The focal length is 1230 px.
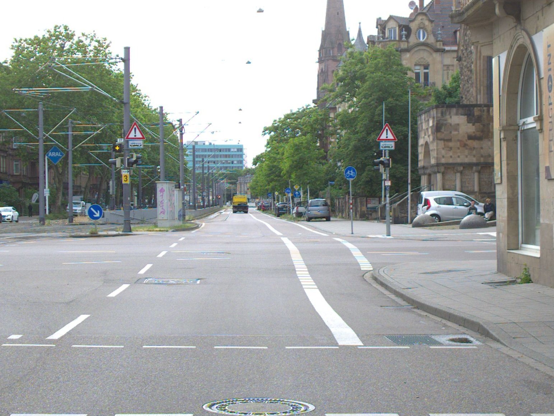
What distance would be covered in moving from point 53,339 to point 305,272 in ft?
42.4

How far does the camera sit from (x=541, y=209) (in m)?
21.1

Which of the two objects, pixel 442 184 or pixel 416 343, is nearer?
pixel 416 343

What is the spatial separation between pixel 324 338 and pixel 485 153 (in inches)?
2372

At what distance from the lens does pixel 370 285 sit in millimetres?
22249

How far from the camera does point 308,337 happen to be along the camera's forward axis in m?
13.4

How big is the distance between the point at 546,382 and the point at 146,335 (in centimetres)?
497

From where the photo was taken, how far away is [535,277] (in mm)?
19660

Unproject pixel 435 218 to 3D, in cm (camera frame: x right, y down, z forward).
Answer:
(802, 55, 6236)

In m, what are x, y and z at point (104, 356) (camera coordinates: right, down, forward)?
(-1.62, 1.39, 11.58)

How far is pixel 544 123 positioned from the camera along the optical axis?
787 inches

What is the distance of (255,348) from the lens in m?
12.3

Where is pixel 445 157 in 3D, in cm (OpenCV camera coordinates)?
(991, -296, 7239)

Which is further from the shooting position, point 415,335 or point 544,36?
point 544,36

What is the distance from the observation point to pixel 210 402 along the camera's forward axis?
8.89 metres

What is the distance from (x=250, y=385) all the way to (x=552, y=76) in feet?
34.1

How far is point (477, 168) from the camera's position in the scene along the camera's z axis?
238ft

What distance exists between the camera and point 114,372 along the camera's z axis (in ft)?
34.3

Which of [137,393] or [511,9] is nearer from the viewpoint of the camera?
[137,393]

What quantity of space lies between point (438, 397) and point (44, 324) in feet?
21.5

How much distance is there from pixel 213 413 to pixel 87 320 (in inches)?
268

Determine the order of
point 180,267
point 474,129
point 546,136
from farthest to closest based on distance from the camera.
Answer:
point 474,129 > point 180,267 > point 546,136

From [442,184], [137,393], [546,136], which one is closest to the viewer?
[137,393]
